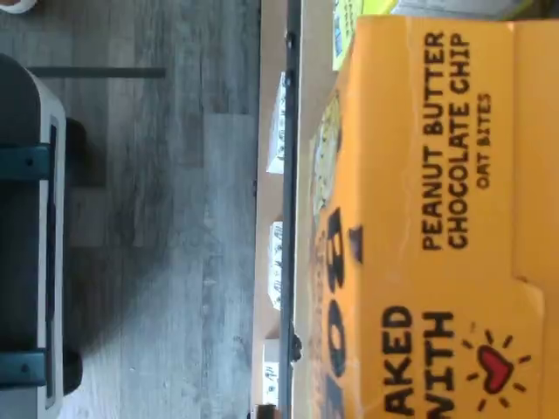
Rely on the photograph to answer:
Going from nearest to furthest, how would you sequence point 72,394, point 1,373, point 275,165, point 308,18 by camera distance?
point 308,18 → point 1,373 → point 275,165 → point 72,394

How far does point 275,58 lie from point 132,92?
0.274 m

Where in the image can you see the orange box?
(437, 227)

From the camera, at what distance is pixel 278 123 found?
29.07 inches

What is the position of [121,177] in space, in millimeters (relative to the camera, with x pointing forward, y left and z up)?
(965, 302, 76)

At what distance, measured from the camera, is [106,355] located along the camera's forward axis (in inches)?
37.37

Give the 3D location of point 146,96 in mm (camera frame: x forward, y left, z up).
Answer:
(975, 259, 226)

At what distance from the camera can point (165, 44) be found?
0.982m

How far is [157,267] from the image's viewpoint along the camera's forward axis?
3.163 feet

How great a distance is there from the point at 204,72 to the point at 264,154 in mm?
210

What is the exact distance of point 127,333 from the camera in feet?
3.129

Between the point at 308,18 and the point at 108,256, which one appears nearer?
the point at 308,18

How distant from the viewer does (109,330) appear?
95.2cm

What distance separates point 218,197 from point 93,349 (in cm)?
35.1

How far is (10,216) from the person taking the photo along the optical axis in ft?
2.061

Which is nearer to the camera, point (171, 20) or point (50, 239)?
point (50, 239)

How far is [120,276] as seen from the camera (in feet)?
3.142

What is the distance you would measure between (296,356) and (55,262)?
0.520m
